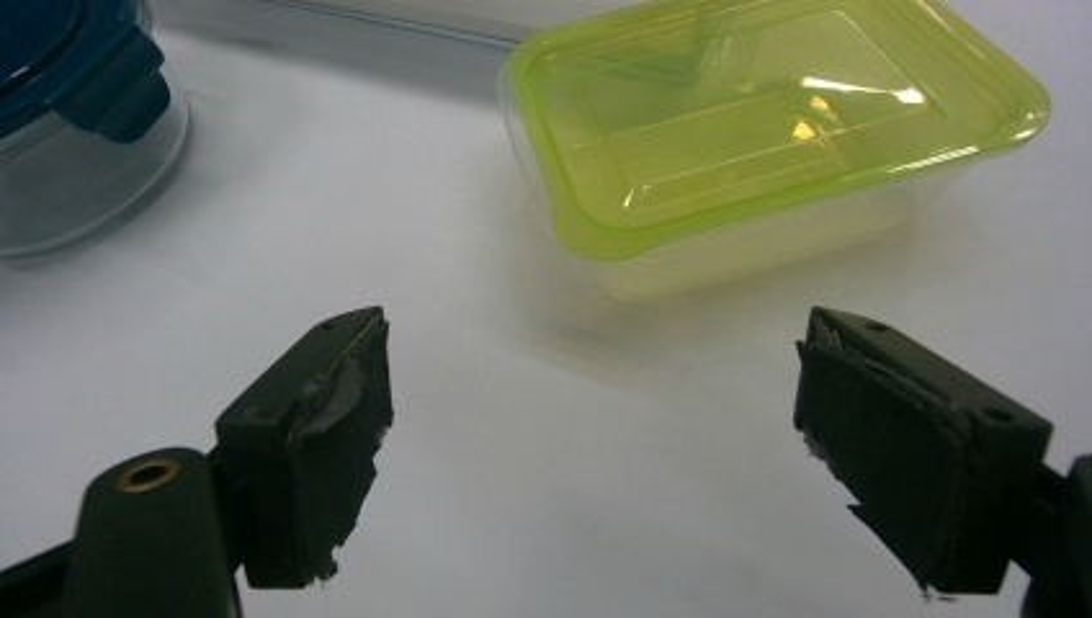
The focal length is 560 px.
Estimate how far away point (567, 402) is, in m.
0.19
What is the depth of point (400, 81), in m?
0.29
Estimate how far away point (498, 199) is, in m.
0.24
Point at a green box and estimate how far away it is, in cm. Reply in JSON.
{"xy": [761, 130], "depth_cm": 23.4}
